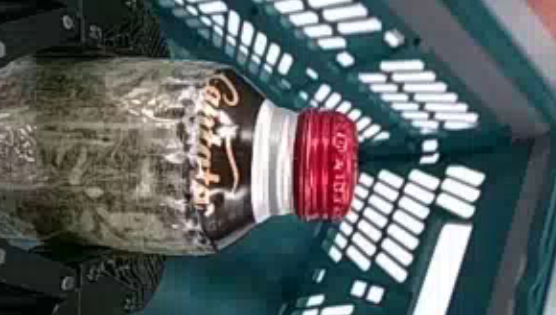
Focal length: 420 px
Locate the white collar with one point. column 273, row 160
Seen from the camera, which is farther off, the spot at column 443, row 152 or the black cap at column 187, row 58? I can't tell, because I don't see any black cap.
If I'm looking through this camera, how far away is the spot at column 474, row 168, in inches? Round it. 13 inches or so.
Estimate the distance between the camera and the red cap. Give it in inches. Round it. Close to 6 inches.
What's the depth to the spot at column 489, row 296, in inches? Round it. I'd say 10 inches.
